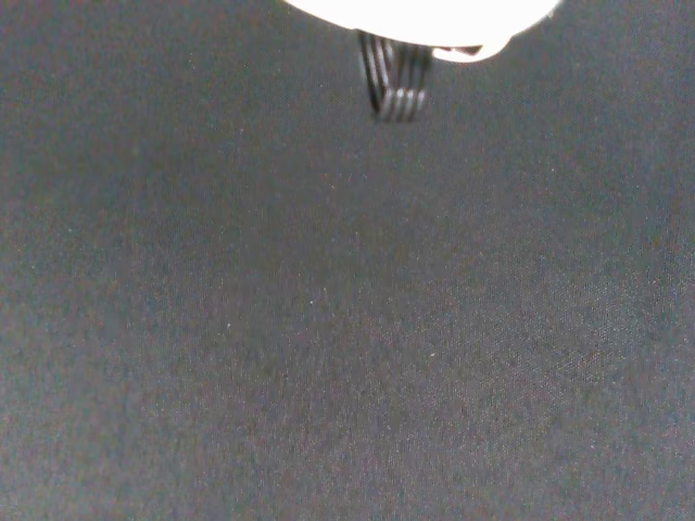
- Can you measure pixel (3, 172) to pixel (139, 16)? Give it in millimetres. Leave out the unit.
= 72
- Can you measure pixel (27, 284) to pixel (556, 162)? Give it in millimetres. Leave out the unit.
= 186
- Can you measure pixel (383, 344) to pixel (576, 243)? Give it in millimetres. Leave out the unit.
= 72
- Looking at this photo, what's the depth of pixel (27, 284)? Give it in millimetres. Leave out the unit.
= 234
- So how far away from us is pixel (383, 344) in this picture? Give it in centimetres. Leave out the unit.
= 22
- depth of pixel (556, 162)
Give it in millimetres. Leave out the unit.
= 219
